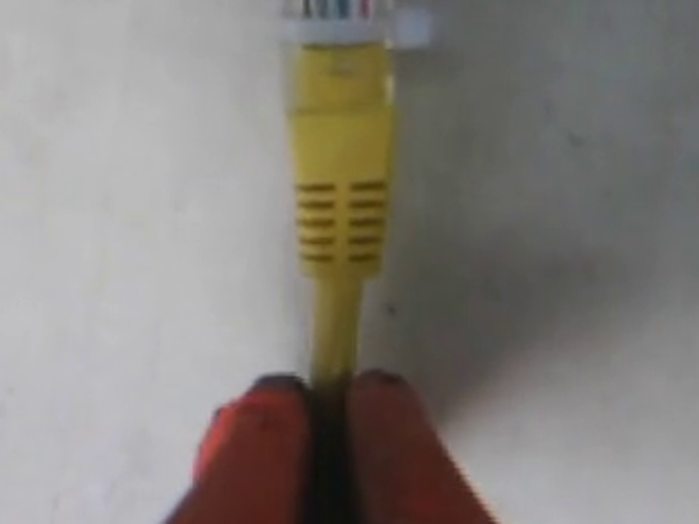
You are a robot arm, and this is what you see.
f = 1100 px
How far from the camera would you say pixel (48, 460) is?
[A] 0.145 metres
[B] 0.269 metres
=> [A]
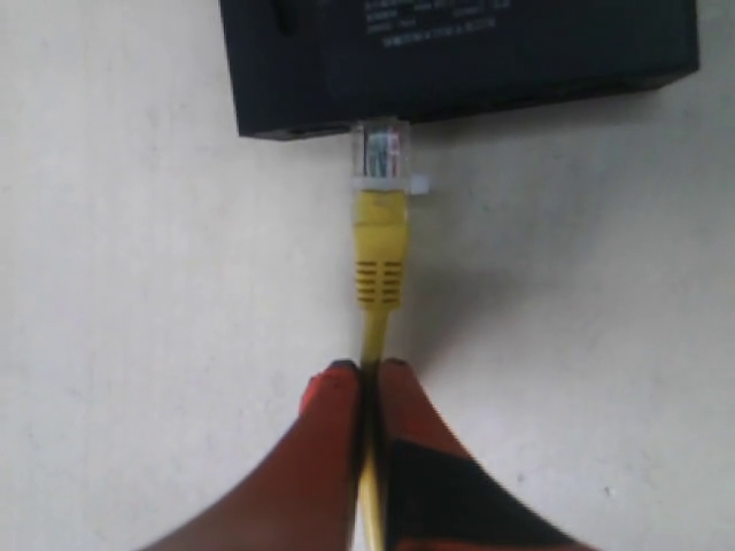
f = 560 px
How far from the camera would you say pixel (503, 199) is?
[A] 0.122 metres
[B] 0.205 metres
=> [A]
